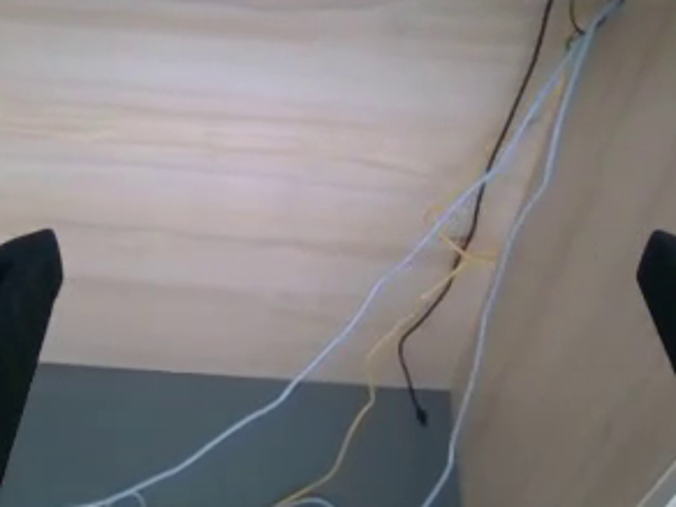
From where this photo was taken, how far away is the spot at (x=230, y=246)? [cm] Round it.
108
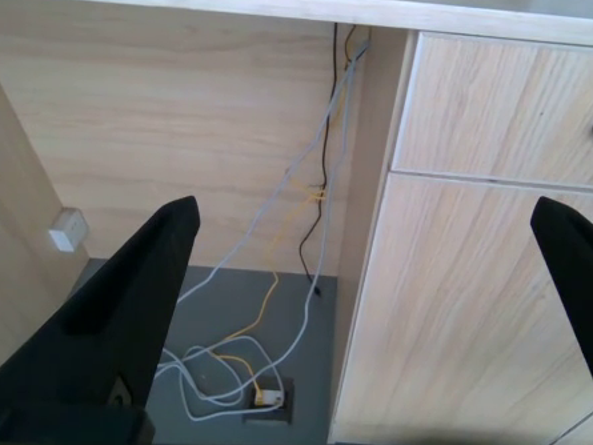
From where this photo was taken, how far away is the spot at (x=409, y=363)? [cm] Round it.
63
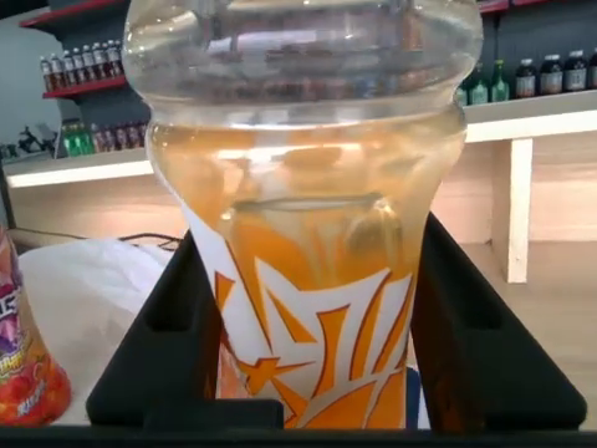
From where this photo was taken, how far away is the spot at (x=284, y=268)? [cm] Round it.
7
